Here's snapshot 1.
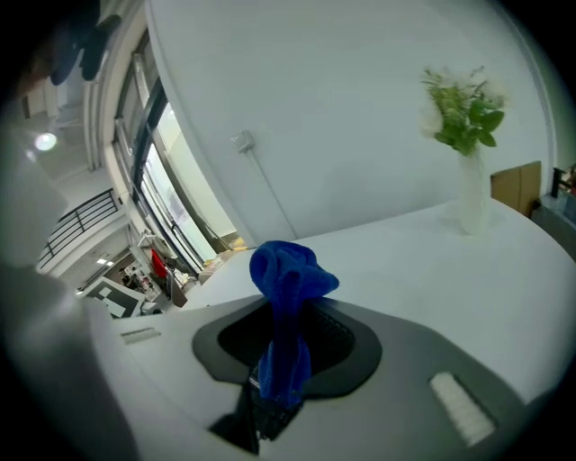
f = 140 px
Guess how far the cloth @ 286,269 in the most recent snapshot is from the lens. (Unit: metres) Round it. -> 0.1
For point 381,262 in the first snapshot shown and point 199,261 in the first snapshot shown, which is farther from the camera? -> point 199,261 in the first snapshot shown
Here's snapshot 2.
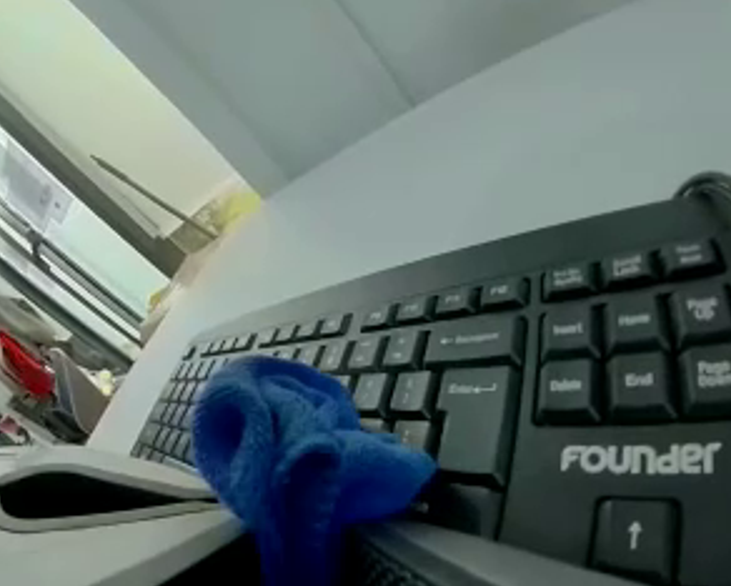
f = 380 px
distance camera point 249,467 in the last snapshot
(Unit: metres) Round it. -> 0.1
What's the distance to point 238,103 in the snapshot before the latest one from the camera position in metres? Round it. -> 0.5
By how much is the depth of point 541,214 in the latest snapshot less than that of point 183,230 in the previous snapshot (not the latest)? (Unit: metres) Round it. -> 1.6
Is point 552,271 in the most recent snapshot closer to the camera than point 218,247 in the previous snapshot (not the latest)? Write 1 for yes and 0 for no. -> 1
